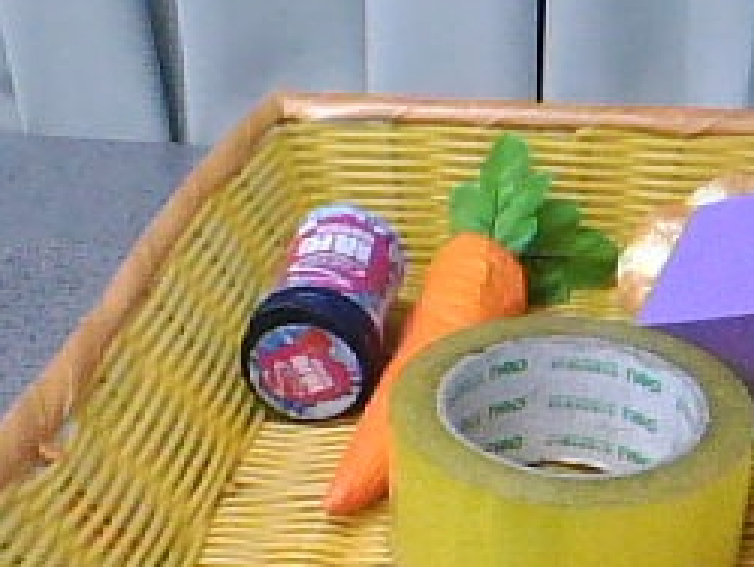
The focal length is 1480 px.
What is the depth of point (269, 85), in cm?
76.8
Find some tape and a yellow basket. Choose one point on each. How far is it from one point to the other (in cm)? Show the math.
Tape: at (568, 450), depth ~ 49.8 cm
Yellow basket: at (134, 535), depth ~ 44.9 cm
Difference in the image plane ~ 13.8 cm
Depth difference = 49.8 - 44.9 = 4.9 cm
Straight-line distance = sqrt(difference in the image plane**2 + depth difference**2) = sqrt(13.8**2 + 4.9**2) = 14.6 cm
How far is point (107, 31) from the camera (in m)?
0.759
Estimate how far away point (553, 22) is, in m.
0.713
